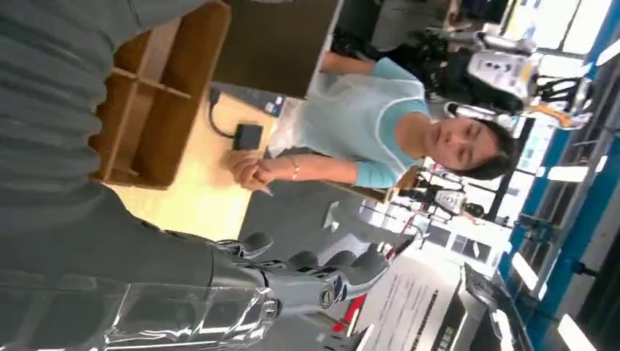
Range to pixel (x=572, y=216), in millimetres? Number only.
3657
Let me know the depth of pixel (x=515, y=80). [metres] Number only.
1.799
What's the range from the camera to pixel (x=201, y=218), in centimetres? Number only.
60.8
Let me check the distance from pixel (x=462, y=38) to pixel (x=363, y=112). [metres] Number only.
1.565
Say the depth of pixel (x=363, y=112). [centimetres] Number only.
99.4
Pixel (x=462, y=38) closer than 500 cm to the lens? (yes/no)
Yes.
